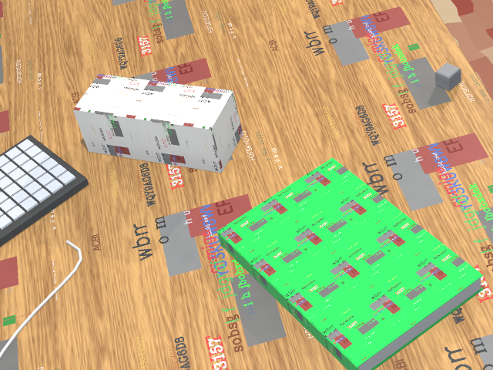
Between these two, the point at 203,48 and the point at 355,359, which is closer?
the point at 355,359

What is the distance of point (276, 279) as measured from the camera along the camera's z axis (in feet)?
3.463

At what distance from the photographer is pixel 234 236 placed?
1109mm

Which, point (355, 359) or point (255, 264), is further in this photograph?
point (255, 264)

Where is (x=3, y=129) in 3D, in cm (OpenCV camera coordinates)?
(-32.8, -7.5, 135.0)

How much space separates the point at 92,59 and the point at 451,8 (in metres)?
1.260

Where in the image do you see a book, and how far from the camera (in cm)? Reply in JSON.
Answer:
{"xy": [350, 265], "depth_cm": 105.2}

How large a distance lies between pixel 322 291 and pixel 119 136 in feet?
1.174

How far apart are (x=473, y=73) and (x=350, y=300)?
15.94 inches

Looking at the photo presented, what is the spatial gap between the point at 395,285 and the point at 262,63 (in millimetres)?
448

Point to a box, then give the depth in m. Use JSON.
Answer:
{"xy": [159, 122], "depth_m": 1.193}

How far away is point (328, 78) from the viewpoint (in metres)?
1.313

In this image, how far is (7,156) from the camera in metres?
1.286

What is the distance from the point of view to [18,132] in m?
1.340

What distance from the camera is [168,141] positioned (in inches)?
47.75

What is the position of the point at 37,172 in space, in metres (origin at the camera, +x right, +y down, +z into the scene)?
(-0.261, -0.016, 1.250)

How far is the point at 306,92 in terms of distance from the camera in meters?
1.301

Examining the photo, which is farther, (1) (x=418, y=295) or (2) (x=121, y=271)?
(2) (x=121, y=271)

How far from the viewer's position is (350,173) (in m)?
1.148
